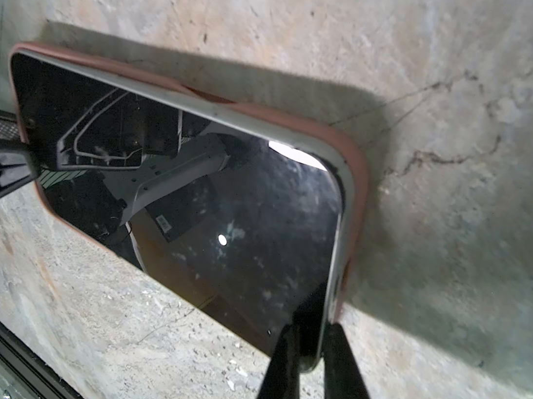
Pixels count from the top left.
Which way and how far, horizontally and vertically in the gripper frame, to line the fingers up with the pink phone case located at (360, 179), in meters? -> right by 0.015 and up by 0.042
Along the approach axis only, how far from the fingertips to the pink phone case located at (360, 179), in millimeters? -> 14
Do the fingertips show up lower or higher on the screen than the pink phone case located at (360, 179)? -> lower
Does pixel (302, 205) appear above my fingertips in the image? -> yes
